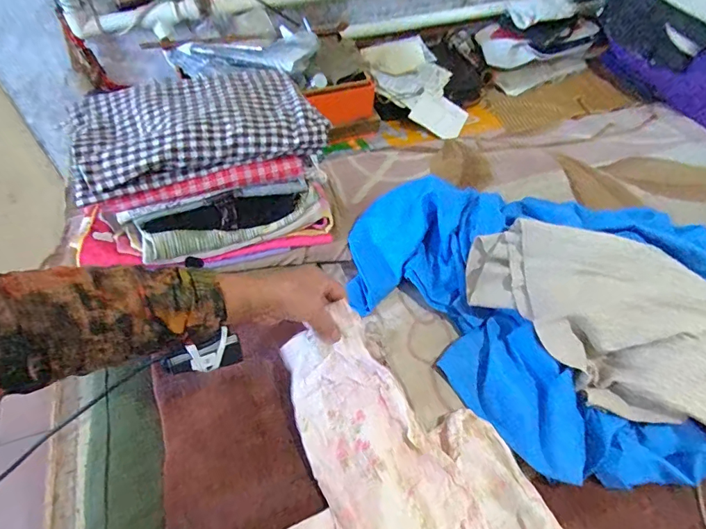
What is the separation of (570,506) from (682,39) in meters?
1.082

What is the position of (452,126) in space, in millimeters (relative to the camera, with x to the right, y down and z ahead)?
(233, -324, 1051)

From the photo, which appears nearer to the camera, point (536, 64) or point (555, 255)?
point (555, 255)

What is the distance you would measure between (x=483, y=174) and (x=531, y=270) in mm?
376

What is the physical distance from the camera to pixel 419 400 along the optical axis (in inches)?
24.39

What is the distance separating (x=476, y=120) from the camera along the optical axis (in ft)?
3.542

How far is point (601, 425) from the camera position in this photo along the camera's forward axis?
0.534 metres

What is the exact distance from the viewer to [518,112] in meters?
1.119

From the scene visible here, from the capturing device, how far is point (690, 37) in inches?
40.33

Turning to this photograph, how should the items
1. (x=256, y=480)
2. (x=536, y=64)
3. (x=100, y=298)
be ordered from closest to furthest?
(x=100, y=298)
(x=256, y=480)
(x=536, y=64)

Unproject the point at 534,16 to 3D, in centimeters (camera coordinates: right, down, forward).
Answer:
(46.2, -63.4, 114.2)

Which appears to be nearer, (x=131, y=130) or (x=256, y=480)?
(x=256, y=480)

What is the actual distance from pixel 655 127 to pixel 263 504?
3.743ft

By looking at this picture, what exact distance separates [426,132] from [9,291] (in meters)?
0.898

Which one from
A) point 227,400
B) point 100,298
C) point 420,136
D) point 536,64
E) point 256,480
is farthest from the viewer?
point 536,64

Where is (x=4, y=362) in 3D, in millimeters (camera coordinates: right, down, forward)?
(-248, 70, 319)

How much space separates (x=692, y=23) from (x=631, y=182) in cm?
42.1

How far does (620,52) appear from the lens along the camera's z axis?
1.199 metres

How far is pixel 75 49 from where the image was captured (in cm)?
101.4

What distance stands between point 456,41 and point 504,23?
0.145 metres

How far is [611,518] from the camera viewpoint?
20.30 inches

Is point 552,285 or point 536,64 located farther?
point 536,64

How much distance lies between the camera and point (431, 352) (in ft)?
2.164
